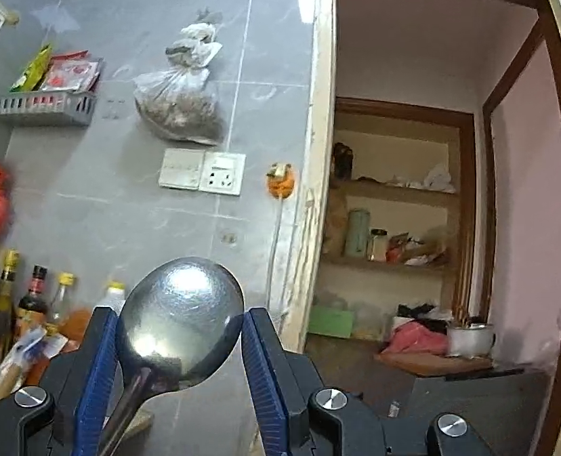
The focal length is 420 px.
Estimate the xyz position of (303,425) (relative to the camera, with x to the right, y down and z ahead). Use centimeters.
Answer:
(0.6, 3.8, 7.6)

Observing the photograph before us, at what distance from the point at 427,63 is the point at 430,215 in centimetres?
81.1

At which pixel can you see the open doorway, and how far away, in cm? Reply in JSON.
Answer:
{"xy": [444, 199], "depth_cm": 210.8}

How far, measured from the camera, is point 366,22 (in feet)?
5.977

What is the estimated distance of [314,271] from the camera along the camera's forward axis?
0.823 metres

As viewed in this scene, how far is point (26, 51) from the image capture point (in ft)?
2.897

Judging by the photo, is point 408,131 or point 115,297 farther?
point 408,131

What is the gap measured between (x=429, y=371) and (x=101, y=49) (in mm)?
1255

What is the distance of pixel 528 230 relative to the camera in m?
1.434

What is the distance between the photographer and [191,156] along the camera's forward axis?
0.828 m

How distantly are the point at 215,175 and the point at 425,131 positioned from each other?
5.599 ft

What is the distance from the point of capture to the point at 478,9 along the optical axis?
1.536m

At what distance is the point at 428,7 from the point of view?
1.617m

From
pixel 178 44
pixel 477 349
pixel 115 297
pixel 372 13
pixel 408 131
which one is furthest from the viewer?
pixel 408 131

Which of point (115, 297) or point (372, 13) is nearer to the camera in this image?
point (115, 297)

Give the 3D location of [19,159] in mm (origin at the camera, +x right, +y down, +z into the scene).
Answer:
(-638, -171, 877)

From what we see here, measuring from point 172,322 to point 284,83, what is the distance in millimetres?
817

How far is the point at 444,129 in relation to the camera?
6.957 ft
